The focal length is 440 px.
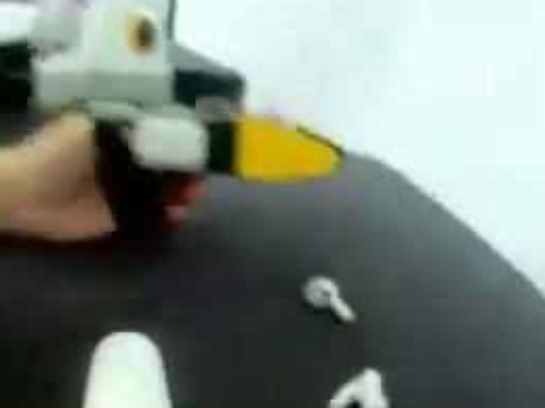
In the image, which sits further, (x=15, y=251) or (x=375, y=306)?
(x=375, y=306)

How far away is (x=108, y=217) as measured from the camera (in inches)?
10.98

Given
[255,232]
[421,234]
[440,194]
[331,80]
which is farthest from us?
[331,80]

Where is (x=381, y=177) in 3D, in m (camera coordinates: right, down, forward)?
(0.156, -0.037, 0.612)

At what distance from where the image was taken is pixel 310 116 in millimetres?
945

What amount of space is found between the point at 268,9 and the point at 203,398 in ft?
3.730

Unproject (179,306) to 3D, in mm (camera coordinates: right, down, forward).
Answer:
(-50, 57, 238)

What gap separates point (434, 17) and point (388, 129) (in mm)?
199

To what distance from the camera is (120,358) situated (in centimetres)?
11.2

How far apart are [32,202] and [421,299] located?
283 millimetres

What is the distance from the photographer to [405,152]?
670mm

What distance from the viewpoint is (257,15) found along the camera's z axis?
1.202m

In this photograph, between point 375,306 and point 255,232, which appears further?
point 255,232

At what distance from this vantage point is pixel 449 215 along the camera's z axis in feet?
1.800

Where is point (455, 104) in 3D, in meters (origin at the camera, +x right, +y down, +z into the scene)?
(0.261, -0.135, 0.569)

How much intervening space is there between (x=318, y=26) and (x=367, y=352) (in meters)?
0.803

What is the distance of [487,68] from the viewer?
1.685 feet

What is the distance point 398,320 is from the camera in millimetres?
288

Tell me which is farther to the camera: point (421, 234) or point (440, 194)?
point (440, 194)

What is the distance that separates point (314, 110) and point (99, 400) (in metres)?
0.879

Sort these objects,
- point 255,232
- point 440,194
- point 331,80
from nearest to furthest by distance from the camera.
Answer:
point 255,232, point 440,194, point 331,80

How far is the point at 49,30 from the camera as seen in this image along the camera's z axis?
0.219 meters

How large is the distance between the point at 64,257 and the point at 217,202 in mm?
161
